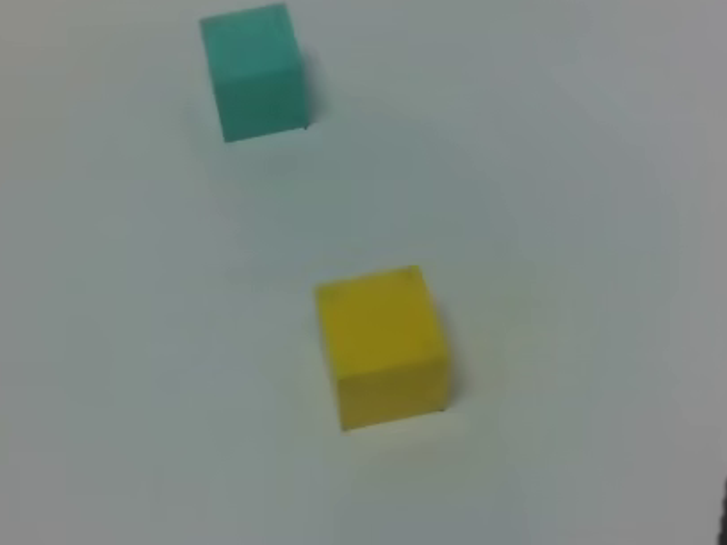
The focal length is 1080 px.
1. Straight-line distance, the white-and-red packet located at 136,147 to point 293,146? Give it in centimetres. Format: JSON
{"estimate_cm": null}
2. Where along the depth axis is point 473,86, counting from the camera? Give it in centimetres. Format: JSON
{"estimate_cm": 51.1}
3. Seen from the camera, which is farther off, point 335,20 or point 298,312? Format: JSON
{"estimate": "point 335,20"}
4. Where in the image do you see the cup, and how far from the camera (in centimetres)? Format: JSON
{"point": null, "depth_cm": null}
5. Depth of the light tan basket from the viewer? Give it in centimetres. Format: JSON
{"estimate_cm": null}
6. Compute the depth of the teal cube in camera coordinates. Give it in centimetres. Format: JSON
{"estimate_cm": 45.8}
